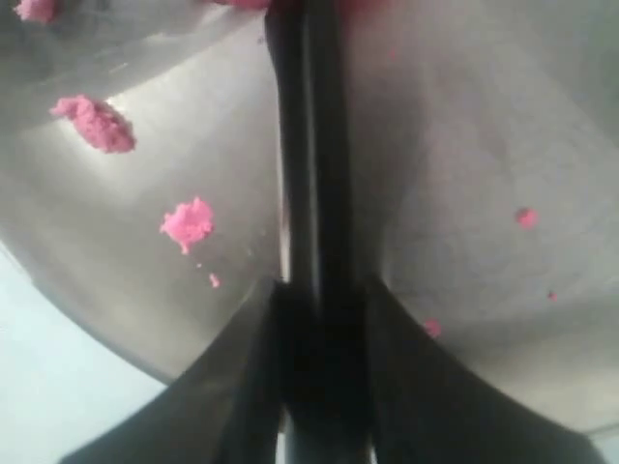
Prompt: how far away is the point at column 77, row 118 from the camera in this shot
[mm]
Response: I'd say 129 mm.

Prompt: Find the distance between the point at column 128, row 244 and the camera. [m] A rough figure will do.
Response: Approximately 0.13 m.

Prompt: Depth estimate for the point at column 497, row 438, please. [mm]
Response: The depth is 59 mm.

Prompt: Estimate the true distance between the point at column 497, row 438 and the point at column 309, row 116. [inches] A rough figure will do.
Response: Estimated: 3 in.

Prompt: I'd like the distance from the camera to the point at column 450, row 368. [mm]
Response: Close to 75 mm.

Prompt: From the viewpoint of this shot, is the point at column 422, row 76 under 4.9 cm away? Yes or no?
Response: no

